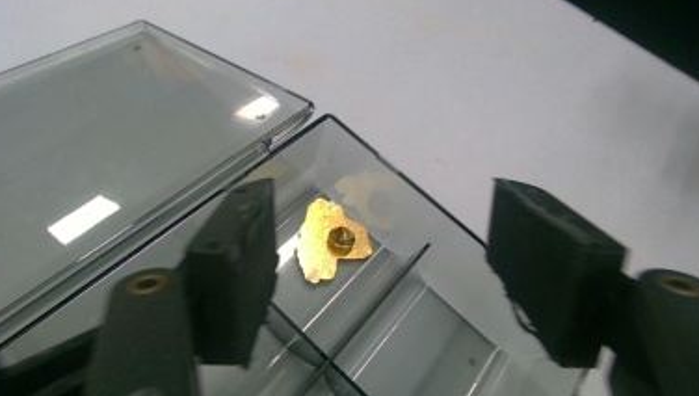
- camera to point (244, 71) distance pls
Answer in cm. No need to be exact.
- 22 cm
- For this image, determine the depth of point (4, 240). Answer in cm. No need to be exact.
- 14 cm
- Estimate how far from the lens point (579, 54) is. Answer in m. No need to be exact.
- 0.31 m
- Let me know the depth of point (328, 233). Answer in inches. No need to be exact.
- 7 in
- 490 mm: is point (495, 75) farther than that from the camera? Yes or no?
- no
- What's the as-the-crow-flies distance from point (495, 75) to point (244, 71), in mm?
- 163 mm
